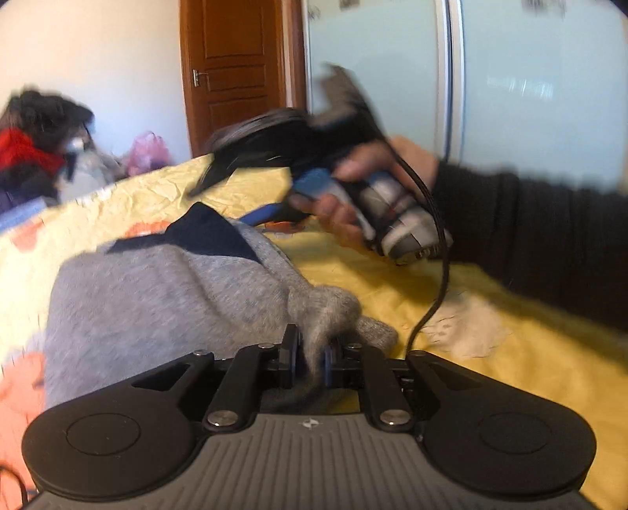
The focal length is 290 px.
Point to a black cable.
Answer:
(445,273)

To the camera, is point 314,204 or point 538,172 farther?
point 538,172

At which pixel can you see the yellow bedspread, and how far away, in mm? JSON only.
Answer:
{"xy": [530, 352], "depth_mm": 164}

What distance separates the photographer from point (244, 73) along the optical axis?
78.40 inches

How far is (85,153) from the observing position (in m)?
1.323

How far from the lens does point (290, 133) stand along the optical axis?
0.192m

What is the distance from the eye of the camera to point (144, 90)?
1.647 metres

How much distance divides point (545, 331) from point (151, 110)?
2401mm

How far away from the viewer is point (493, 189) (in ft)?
0.620

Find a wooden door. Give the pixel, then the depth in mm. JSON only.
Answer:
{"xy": [236, 74], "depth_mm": 1956}

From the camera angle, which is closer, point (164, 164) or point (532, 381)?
point (532, 381)

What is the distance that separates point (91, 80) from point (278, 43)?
5.116 ft

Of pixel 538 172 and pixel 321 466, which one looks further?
pixel 538 172

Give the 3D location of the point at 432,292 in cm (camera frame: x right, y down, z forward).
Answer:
(10.5, 2.7, 23.2)

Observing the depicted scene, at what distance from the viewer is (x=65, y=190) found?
1211mm

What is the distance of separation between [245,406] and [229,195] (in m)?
0.429

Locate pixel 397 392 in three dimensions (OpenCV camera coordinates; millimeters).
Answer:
(24, 35, 70)

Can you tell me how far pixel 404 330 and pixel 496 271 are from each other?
95 mm

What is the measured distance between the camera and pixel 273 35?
1.938 meters

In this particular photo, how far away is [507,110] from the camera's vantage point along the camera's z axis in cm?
59.3
